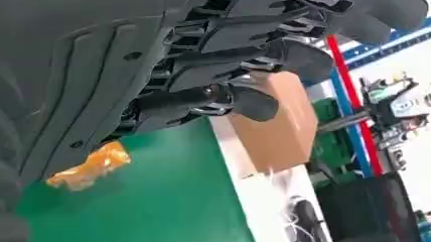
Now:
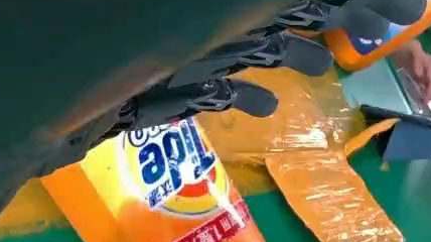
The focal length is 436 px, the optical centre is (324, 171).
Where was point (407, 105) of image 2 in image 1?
hidden
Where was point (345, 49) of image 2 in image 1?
out of view
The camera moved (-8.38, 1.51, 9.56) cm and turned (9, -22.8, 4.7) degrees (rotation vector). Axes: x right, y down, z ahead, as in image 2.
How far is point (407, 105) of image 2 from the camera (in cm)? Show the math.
In image 1: hidden, so can't triangulate
Depth ≈ 67.1 cm
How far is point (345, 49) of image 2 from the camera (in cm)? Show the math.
In image 1: out of view, so can't triangulate
Depth ≈ 53.7 cm
